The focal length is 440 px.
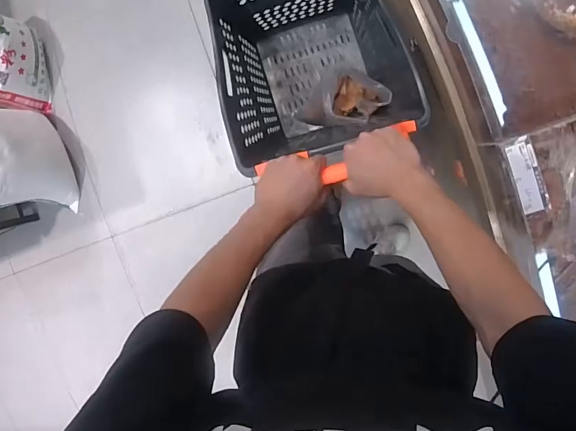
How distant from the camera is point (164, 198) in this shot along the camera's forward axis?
148.5cm

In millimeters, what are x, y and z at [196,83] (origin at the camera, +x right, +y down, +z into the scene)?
(-318, -452, 1428)

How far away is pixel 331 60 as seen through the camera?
127.0 cm

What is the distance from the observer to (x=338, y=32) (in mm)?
1258

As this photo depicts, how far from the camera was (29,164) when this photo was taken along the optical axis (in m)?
1.263

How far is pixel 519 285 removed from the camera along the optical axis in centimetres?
37.6

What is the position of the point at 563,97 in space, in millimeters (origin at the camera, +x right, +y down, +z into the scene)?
(375, -153, 487)

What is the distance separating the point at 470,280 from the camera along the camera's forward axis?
1.338 feet

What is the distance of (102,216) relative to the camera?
1534 millimetres

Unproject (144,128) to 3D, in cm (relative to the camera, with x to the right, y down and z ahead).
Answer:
(-51.7, -30.6, 148.4)

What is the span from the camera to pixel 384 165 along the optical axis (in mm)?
540

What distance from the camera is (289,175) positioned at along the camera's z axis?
57.2cm
